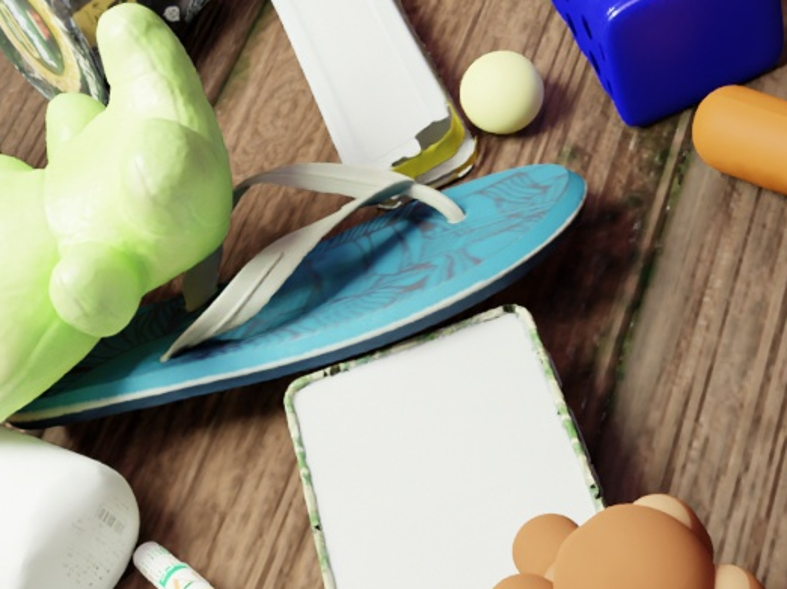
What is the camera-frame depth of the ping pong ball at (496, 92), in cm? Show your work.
Edges: (458, 92), (544, 92)
Actual size across the view ≈ 4.2 cm
Size in the image = 544 − 458 = 86 px
Focal length ≈ 1380 px
Distance = focal length × actual size ÷ size in the image = 1380 × 4.2 ÷ 86 = 67.4 cm
